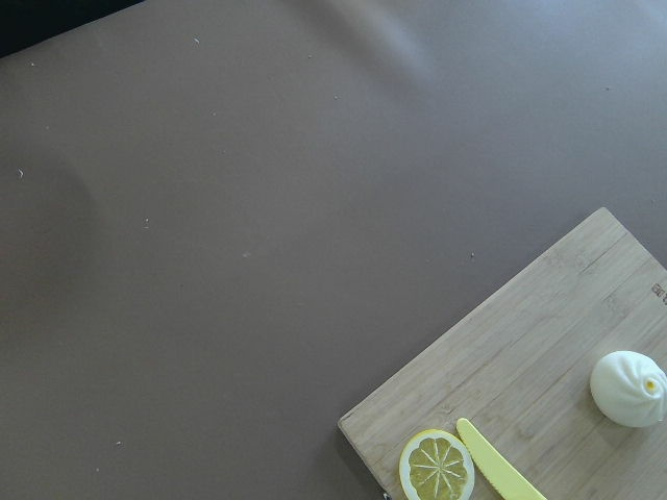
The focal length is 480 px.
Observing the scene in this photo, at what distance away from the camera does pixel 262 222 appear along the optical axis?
17.40 inches

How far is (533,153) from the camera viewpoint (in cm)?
50.5

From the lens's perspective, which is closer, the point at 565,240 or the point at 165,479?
the point at 165,479

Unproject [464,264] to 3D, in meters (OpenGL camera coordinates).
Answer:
(0.121, -0.010, -0.449)

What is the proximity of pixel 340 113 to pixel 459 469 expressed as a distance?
34.4 cm

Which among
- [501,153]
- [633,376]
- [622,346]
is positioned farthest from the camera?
[501,153]

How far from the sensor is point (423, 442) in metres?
0.37

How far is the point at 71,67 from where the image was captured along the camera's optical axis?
1.570ft

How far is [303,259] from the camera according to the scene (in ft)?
1.42

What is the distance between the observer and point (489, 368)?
403mm

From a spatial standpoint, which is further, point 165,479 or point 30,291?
point 30,291

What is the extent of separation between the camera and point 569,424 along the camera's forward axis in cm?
39.3

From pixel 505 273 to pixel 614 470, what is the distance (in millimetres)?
180

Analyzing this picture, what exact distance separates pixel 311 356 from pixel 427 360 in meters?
0.10

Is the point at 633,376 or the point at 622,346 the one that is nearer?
the point at 633,376

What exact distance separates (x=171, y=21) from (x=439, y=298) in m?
0.40

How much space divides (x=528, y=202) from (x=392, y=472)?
288 mm

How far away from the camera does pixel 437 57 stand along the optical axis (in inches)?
21.14

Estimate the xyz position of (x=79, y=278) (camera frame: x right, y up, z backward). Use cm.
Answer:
(-21.3, -2.2, -40.5)

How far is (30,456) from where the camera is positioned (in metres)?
0.35

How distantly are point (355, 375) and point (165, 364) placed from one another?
0.15 m

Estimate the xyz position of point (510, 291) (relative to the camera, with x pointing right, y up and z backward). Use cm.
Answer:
(15.6, -3.4, -43.1)

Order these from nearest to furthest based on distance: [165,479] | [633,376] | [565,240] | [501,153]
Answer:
[165,479]
[633,376]
[565,240]
[501,153]
